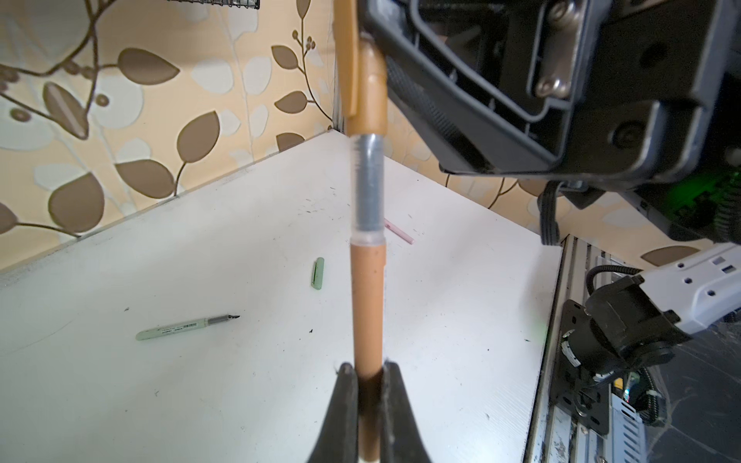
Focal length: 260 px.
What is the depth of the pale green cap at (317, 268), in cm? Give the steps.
Physical size ≈ 5.4 cm
Endpoints: (316, 289), (319, 257)
Size in the image = sqrt((319 - 316)^2 + (289 - 257)^2) = 32 px
Distance from the camera = focal length * physical size / size in the image = 260 * 5.4 / 32 = 43.9 cm
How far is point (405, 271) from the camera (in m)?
0.47
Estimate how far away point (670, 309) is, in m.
0.30
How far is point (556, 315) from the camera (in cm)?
45.3
